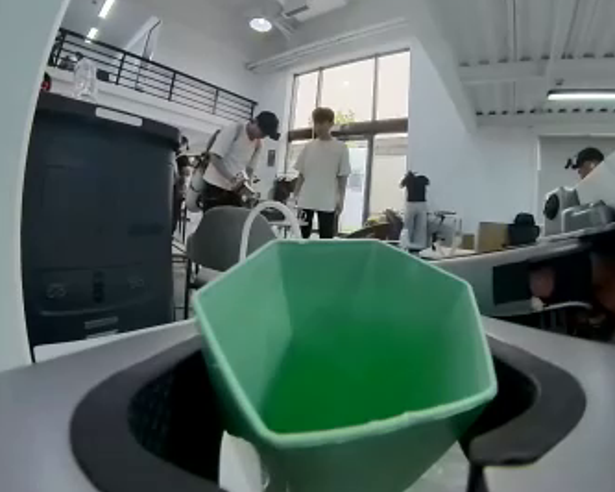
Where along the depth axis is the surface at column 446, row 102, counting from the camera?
13.6 ft

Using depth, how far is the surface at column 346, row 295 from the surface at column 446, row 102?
17.5 ft

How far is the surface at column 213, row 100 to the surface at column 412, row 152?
16.1 ft

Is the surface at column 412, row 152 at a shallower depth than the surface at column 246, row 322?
No

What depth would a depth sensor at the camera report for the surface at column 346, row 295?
0.4 ft

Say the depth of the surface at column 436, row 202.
14.8 ft

